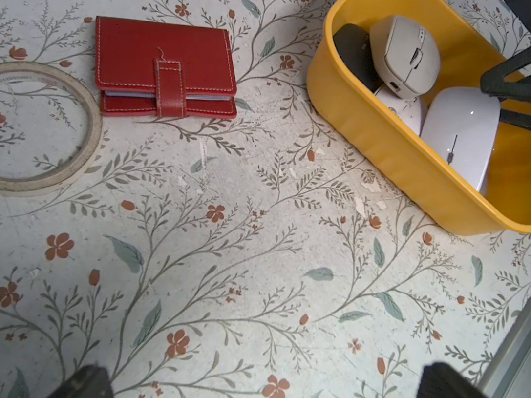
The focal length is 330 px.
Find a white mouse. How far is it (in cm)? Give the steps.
Location: (405, 54)
Edge pixels: (386, 17), (424, 93)
Size in pixels = sqrt((424 - 386)^2 + (93 - 17)^2) = 85 px
Actual size ≈ 7.2 cm
Distance = focal length * actual size / size in pixels = 330 * 7.2 / 85 = 28.0 cm
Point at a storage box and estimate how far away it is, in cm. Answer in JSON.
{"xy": [516, 205], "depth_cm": 29.6}
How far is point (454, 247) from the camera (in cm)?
31.2
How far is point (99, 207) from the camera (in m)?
0.225
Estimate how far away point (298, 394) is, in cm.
22.7
